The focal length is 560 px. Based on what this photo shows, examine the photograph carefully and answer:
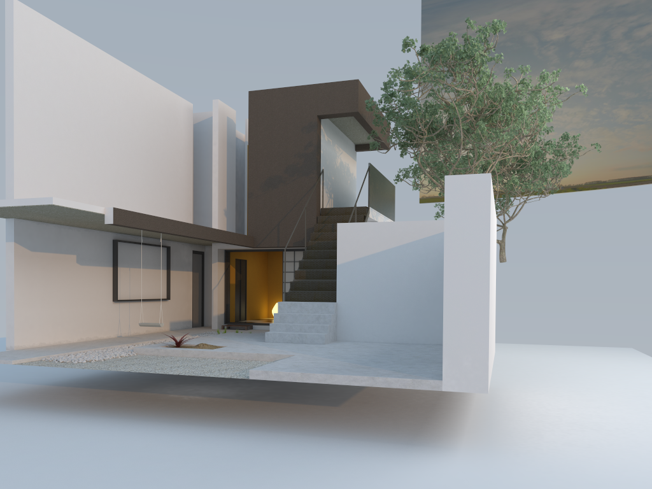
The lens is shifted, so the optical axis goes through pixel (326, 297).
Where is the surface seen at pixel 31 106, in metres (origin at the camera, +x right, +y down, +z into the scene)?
(-5.04, -3.27, 9.62)

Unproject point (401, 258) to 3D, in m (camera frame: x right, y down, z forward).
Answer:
(1.39, -0.73, 10.34)

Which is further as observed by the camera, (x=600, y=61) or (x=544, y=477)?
(x=600, y=61)

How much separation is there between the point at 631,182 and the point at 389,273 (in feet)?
46.9

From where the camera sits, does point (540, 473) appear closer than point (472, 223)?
Yes

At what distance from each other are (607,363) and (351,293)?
7023mm

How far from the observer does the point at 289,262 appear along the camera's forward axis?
14.1 m

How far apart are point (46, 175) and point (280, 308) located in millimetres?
4805

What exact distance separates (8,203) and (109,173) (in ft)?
12.2

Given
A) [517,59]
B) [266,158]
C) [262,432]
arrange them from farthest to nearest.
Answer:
[517,59], [266,158], [262,432]

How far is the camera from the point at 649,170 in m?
19.7

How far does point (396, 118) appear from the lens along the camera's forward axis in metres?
11.6

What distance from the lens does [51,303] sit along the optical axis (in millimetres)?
10093

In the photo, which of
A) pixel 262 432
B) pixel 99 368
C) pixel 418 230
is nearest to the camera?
pixel 262 432

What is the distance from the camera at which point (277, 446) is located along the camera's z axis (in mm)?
6235

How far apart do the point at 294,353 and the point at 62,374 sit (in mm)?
5524

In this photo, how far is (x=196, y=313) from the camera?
14938mm

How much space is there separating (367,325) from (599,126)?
1554cm

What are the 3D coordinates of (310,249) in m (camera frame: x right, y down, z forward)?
(-0.34, -1.07, 12.38)

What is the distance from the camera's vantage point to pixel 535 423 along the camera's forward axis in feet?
24.2

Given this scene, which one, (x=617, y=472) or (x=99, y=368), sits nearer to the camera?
(x=617, y=472)

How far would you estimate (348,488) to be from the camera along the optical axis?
16.3 ft

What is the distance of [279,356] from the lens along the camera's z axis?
8511 millimetres
